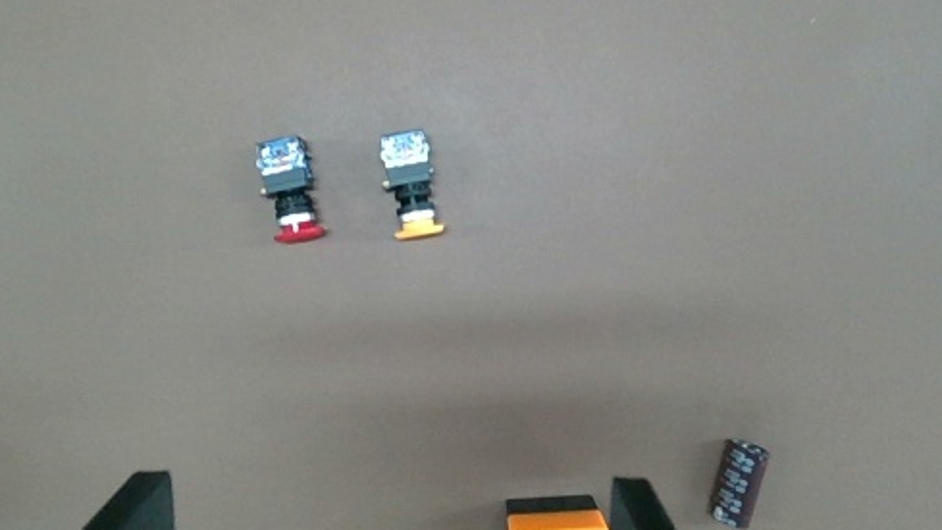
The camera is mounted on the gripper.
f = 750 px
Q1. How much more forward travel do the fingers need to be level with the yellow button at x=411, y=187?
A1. 41 centimetres

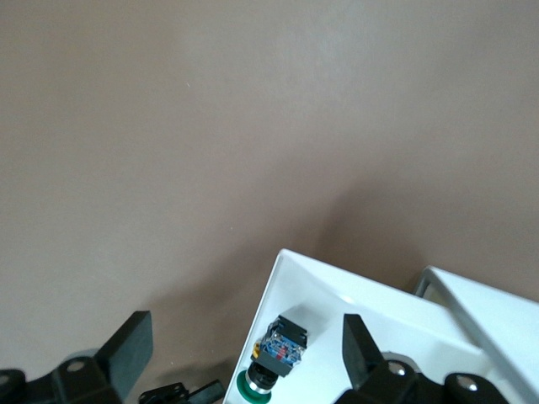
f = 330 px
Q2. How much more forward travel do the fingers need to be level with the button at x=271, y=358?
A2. 12 centimetres

